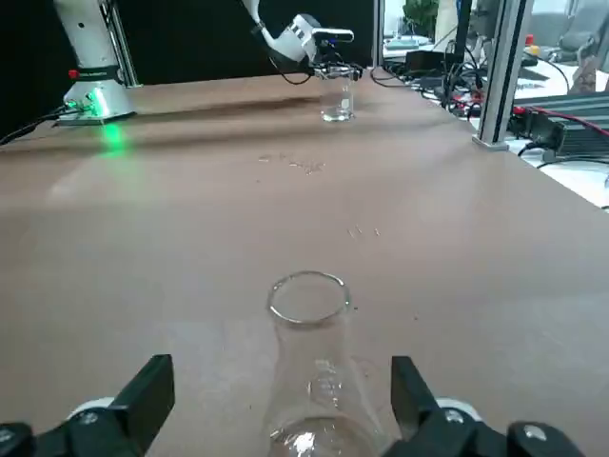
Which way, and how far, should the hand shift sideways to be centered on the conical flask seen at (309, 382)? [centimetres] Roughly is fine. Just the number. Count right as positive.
1
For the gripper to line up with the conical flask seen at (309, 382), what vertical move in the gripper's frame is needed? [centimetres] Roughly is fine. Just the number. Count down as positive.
8
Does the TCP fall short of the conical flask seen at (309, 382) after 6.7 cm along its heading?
Yes.
